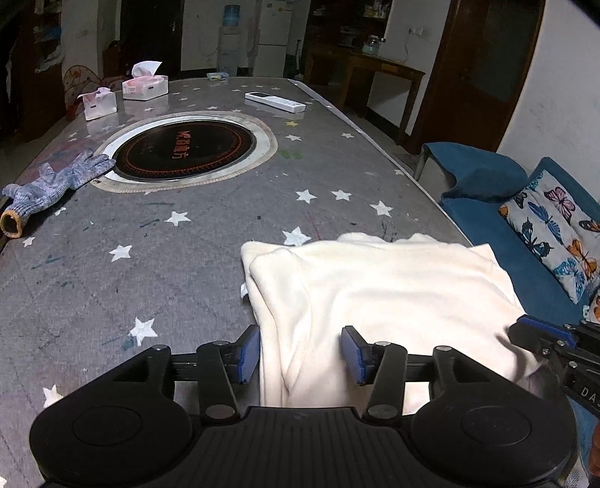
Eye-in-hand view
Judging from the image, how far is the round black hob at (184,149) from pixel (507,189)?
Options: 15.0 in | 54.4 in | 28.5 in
54.4 in
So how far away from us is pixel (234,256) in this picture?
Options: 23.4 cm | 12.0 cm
23.4 cm
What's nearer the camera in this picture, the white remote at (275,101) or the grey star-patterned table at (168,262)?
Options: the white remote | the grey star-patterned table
the grey star-patterned table
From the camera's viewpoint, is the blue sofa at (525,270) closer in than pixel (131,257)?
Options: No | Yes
No
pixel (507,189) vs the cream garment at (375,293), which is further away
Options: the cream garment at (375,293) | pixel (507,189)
pixel (507,189)
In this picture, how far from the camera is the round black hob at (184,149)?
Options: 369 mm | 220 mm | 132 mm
369 mm
